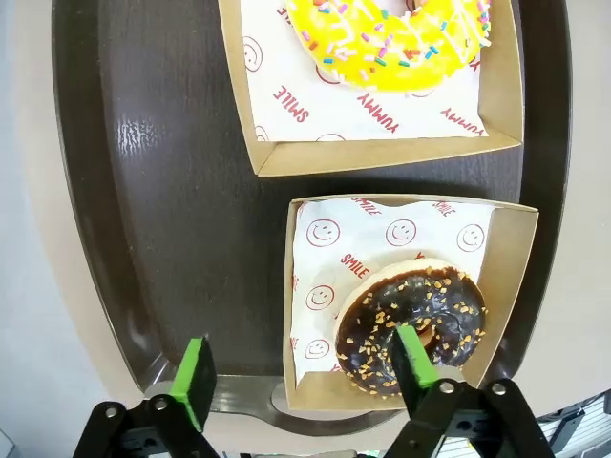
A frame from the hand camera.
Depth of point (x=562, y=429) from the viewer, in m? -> Around 0.509 metres
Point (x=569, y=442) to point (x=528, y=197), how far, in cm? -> Around 81.8 centimetres
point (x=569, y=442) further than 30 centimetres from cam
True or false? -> True
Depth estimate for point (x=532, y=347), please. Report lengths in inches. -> Around 9.2 inches
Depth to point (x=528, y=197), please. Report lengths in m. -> Around 0.181 metres
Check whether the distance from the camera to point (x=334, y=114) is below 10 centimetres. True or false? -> False
